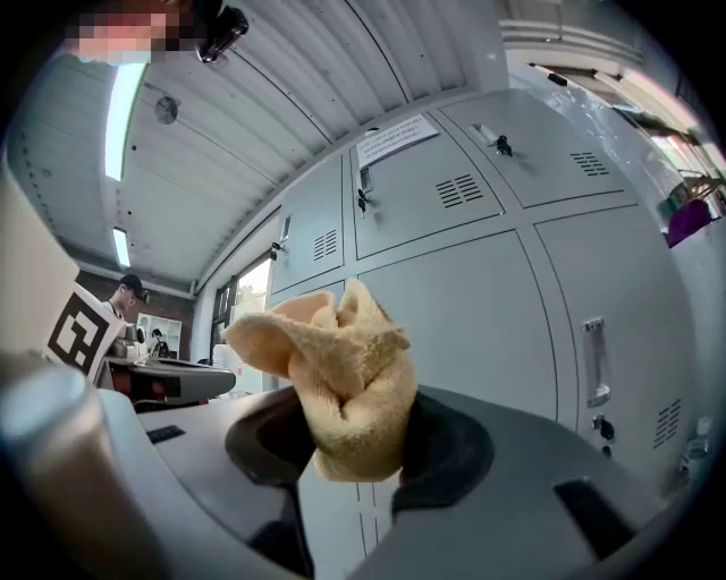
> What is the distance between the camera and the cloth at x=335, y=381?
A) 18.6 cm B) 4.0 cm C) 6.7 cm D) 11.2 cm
C)
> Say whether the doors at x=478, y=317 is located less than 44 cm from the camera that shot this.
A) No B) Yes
B)
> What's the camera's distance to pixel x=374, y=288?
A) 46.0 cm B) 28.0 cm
B)
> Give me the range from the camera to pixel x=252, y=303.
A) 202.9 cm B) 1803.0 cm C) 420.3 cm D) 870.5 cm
A)
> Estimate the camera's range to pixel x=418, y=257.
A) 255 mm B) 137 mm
A)
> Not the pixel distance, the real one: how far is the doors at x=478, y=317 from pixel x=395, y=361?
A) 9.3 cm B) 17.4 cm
B)
